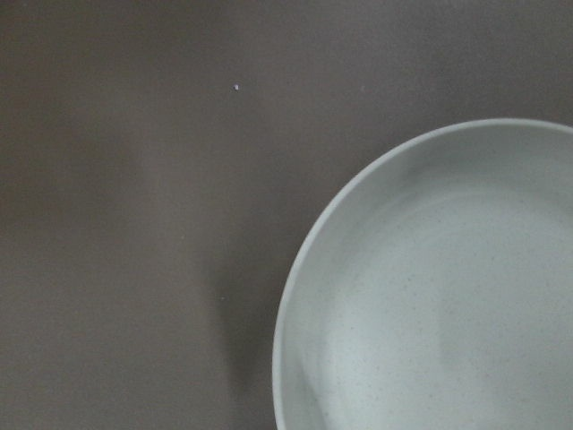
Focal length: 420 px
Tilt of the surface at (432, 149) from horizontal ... 49°
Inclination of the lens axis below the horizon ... 80°
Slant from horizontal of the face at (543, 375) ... 0°
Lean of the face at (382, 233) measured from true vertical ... 65°
